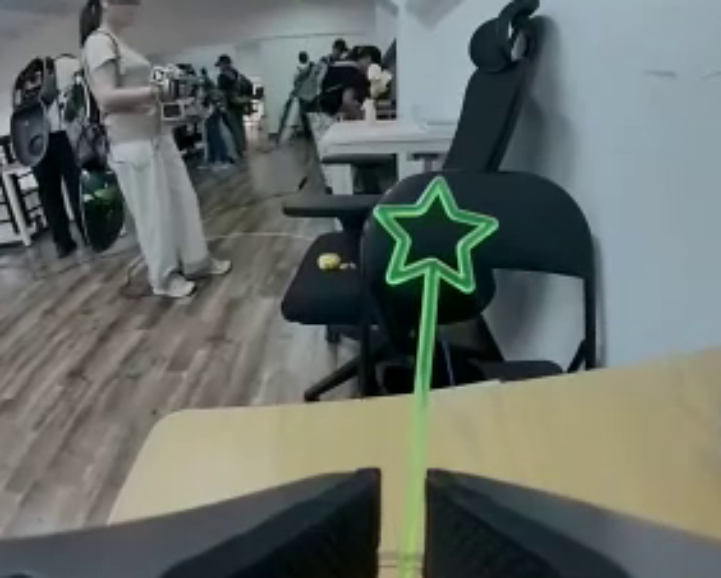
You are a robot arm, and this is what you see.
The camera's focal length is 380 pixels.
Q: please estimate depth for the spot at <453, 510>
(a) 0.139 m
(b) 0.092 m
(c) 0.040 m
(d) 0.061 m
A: b
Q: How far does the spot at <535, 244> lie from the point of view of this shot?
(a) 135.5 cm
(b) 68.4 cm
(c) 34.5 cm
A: b
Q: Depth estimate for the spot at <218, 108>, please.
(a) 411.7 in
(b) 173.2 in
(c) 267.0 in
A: b
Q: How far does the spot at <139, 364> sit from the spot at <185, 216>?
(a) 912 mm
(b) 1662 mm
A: a
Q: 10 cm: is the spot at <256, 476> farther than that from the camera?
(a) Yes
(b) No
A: a
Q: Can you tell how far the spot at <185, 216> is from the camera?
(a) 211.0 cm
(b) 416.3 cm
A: a
